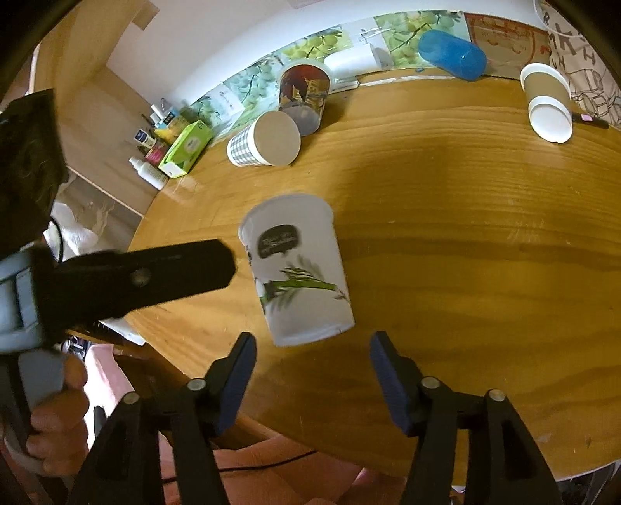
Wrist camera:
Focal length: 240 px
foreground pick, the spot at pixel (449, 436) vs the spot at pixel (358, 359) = the spot at pixel (449, 436)
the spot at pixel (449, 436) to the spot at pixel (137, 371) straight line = 2.281 m
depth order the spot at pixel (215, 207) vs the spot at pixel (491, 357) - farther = the spot at pixel (215, 207)
